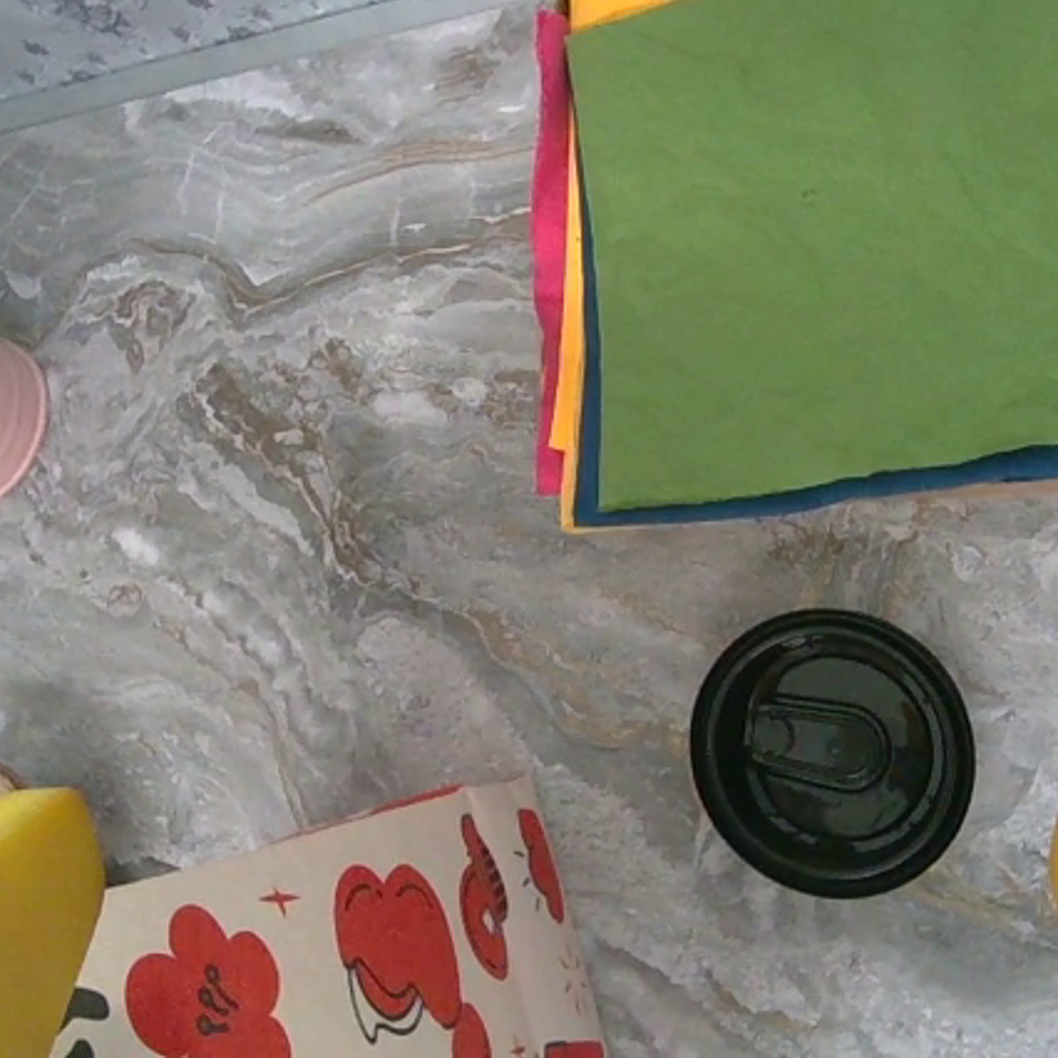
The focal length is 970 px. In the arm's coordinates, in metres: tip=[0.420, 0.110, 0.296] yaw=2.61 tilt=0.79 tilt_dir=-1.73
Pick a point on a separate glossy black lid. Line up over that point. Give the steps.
Separate glossy black lid: at (830, 733)
Where the gripper would land: (839, 764)
Gap right in the picture ≈ -0.002 m
Gap up in the picture ≈ 0.009 m
Picture right, in the arm's axes = (cos(yaw), sin(yaw)) = (cos(2.61), sin(2.61)) = (-0.862, 0.507)
Picture up, in the arm's axes = (-sin(yaw), cos(yaw)) = (-0.507, -0.862)
Move = gap right * picture right + gap up * picture up = -0.002 * (-0.862, 0.507) + 0.009 * (-0.507, -0.862) = (-0.003, -0.009) m
New position = tip + move = (0.420, 0.110) + (-0.003, -0.009) = (0.417, 0.101) m
Distance to move = sqrt((-0.003)^2 + (-0.009)^2) = 0.009 m
Already lined up (within 0.02 m)? 0.009 < 0.02, so yes
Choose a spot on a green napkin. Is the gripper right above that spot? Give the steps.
Green napkin: at (907, 224)
Where the gripper would land: (839, 764)
Gap right in the picture ≈ 0.041 m
Gap up in the picture ≈ 0.169 m
Picture right, in the arm's axes = (cos(yaw), sin(yaw)) = (cos(2.61), sin(2.61)) = (-0.862, 0.507)
Picture up, in the arm's axes = (-sin(yaw), cos(yaw)) = (-0.507, -0.862)
Move = gap right * picture right + gap up * picture up = 0.041 * (-0.862, 0.507) + 0.169 * (-0.507, -0.862) = (-0.121, -0.125) m
New position = tip + move = (0.420, 0.110) + (-0.121, -0.125) = (0.299, -0.015) m
Distance to move = sqrt((-0.121)^2 + (-0.125)^2) = 0.174 m
Lined up (within 0.02 m)? 0.174 >= 0.02, so no
